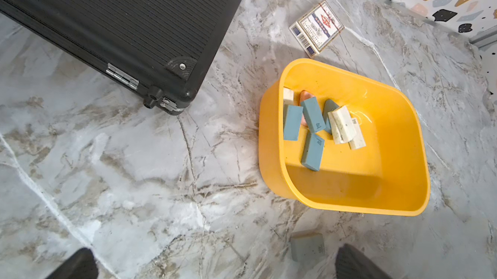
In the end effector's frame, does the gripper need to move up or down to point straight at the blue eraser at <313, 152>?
down
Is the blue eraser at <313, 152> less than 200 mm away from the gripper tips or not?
no
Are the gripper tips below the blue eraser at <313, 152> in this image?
yes
